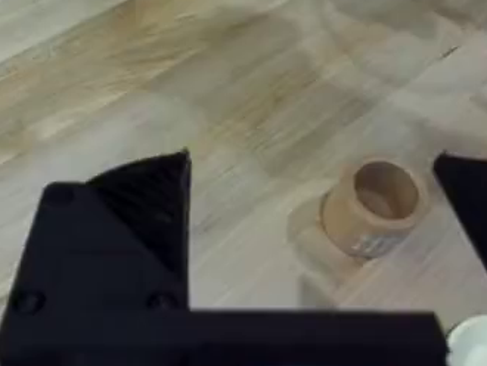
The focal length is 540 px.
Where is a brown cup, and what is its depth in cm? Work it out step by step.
Location: (353, 225)
Endpoints: (340, 249), (404, 168)
Size in the image = √((404 − 340)² + (249 − 168)²) = 103 px
Real size ≈ 7.4 cm
Depth = focal length × real size ÷ size in the image = 540 × 7.4 ÷ 103 = 38.8 cm
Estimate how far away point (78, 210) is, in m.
0.137
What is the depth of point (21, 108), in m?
0.447
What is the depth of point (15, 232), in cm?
39.1
